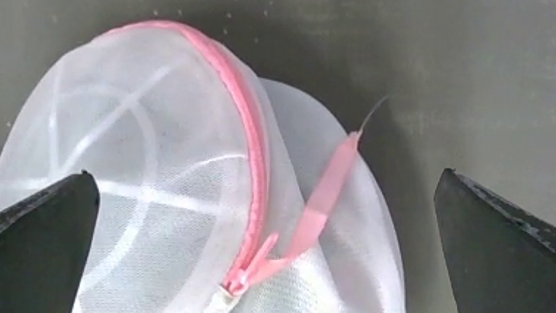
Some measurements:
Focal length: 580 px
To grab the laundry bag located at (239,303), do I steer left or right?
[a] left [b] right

a

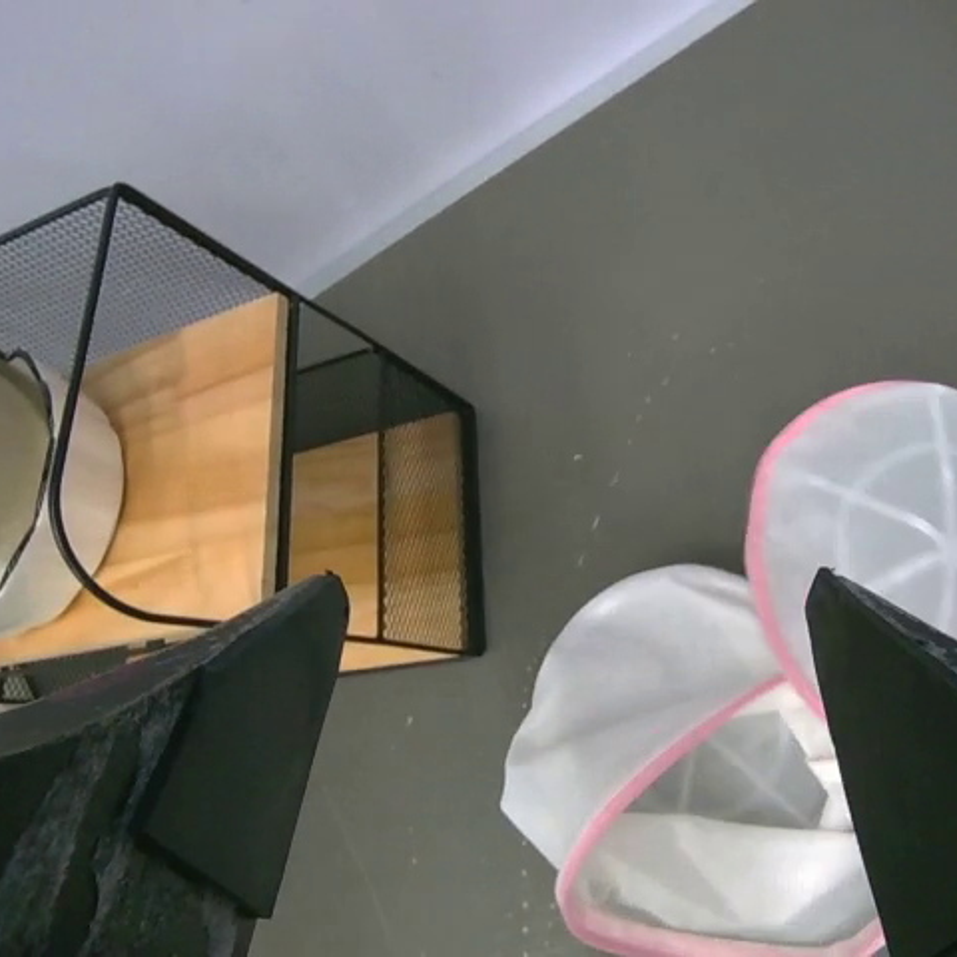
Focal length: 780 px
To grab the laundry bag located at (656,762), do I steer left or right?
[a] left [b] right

b

